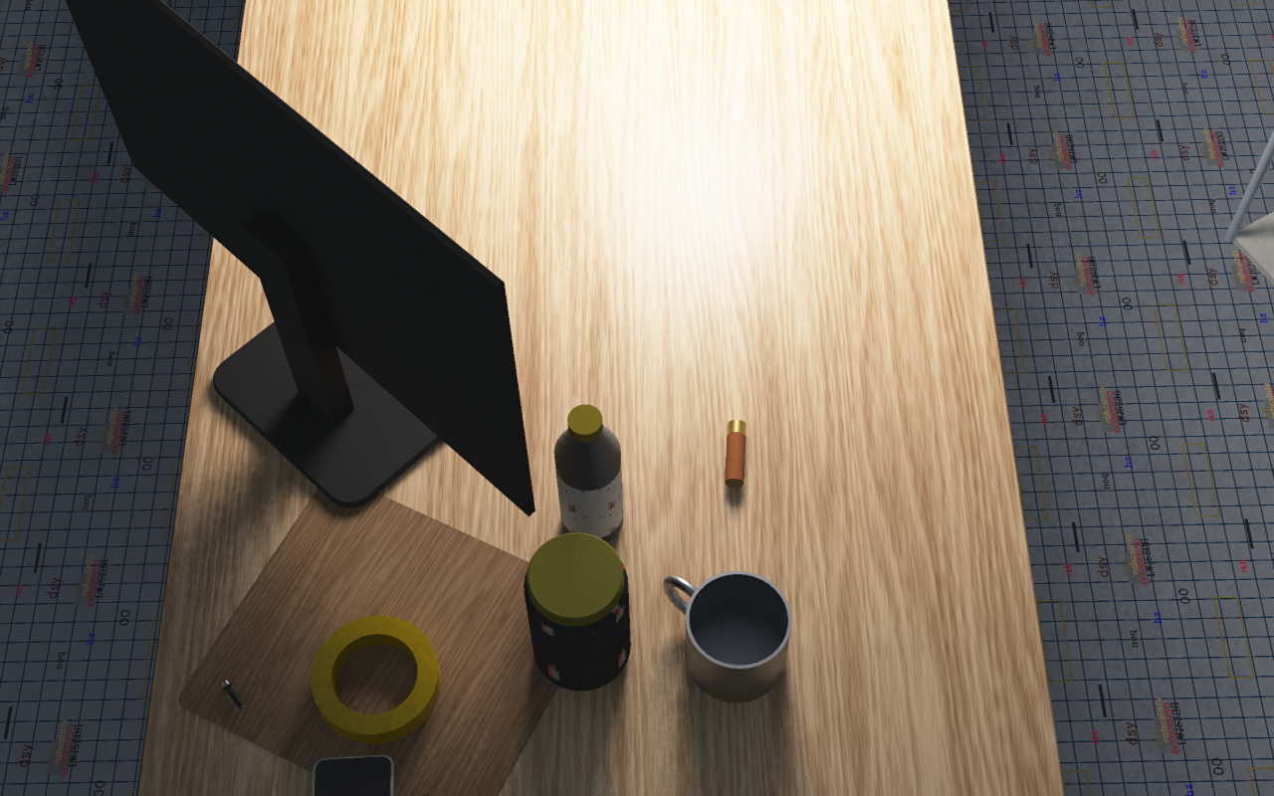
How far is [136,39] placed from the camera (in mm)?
1443

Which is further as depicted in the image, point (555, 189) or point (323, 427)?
point (555, 189)

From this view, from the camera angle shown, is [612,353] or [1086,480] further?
[1086,480]

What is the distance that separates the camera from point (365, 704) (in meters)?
1.548

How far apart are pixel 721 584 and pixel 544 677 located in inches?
7.06

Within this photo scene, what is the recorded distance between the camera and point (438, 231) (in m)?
1.240

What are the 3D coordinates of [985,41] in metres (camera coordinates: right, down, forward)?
(0.598, -0.612, 2.995)

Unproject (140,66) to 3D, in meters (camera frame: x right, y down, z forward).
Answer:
(-0.422, -0.282, 1.484)

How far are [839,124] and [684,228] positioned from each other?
8.59 inches

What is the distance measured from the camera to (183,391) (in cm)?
264.9

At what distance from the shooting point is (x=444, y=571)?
161.4 centimetres

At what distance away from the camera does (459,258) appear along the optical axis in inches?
48.38

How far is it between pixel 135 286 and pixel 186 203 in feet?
3.770

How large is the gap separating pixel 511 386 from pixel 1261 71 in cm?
206.5

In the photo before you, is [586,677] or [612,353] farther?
[612,353]

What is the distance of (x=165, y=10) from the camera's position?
1.354 m

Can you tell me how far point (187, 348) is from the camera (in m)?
2.689

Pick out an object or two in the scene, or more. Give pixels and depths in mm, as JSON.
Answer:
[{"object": "monitor", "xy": [318, 270], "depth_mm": 1492}, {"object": "battery", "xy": [736, 454], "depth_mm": 1655}]
